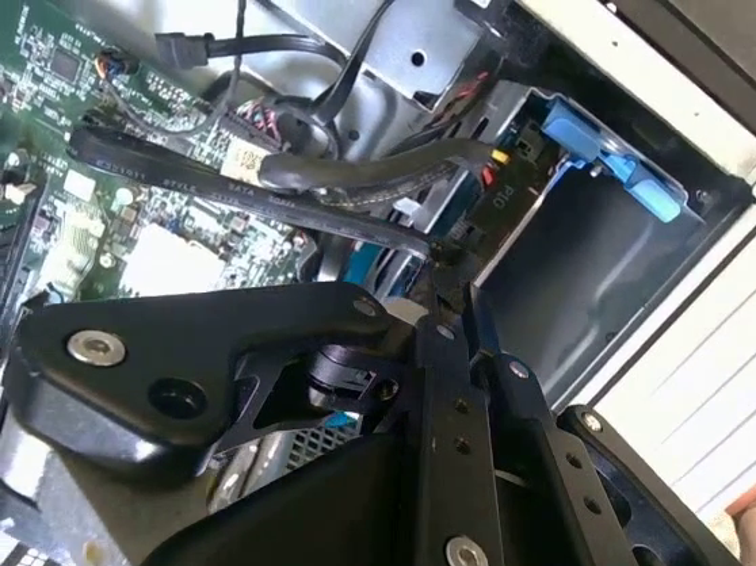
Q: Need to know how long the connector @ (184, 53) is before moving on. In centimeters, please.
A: Approximately 2.0 cm.
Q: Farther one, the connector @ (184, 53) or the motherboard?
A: The motherboard.
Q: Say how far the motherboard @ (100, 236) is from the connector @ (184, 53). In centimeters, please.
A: Roughly 12.0 cm.
